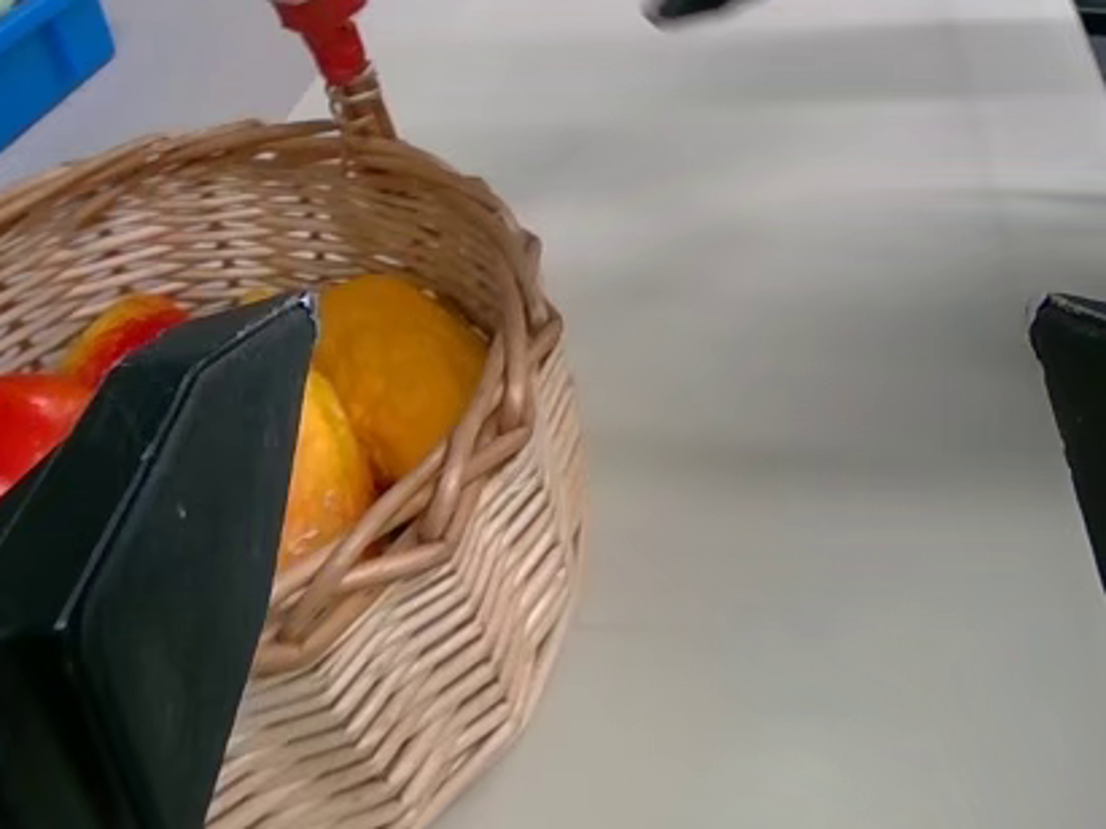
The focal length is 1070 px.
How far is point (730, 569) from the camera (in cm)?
30.1
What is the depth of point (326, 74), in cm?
29.4
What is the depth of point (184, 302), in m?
0.358
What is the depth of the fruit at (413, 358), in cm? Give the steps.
Actual span ≈ 4.0 cm
Edges: (340, 396), (469, 329)
Apparent span = √((469 - 340)² + (396 - 329)²) = 145 px
Depth = focal length · actual span / apparent span = 1070 · 4.0 / 145 = 29.5 cm
